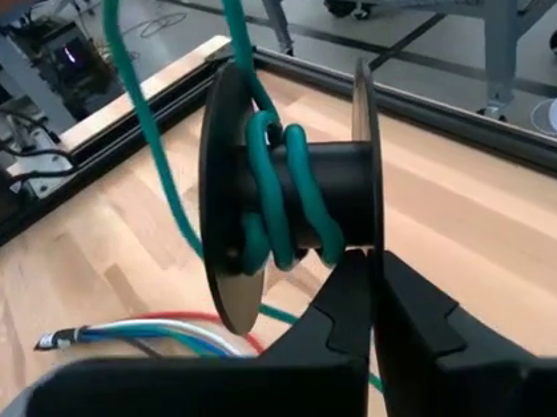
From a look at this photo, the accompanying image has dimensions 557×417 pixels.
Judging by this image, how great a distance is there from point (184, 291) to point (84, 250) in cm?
15.4

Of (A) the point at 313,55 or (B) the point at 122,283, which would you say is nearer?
(B) the point at 122,283

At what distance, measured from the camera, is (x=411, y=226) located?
1.135 ft

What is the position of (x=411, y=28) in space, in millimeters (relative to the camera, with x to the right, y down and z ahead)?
(702, -951, 2174)

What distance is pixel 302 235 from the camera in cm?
11.3

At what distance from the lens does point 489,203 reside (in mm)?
332

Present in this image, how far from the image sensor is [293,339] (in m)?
0.063

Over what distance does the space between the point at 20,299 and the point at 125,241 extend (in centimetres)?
11.4

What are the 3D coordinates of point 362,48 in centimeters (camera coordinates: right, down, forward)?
(44.2, -84.3, 220.2)

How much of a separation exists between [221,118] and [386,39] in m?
2.325

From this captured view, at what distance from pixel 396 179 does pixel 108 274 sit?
0.293 meters

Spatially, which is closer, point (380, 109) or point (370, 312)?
point (370, 312)

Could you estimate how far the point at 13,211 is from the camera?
0.540 meters

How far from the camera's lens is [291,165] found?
109mm

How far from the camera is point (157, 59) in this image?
2986 mm

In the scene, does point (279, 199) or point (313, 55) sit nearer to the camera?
point (279, 199)

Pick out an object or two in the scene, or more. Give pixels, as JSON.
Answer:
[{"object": "green cord", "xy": [271, 207]}]

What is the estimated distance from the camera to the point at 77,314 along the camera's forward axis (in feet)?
1.372
